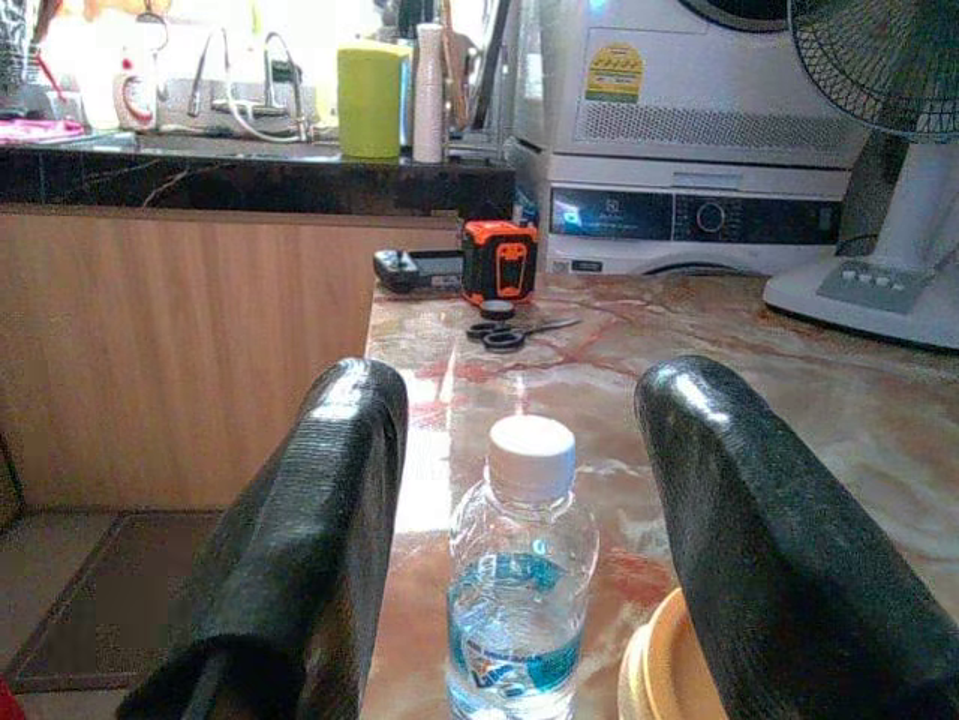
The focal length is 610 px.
Exceeds 0.6 in in width: the white cap @ (531, 458)?
A) No
B) Yes
=> B)
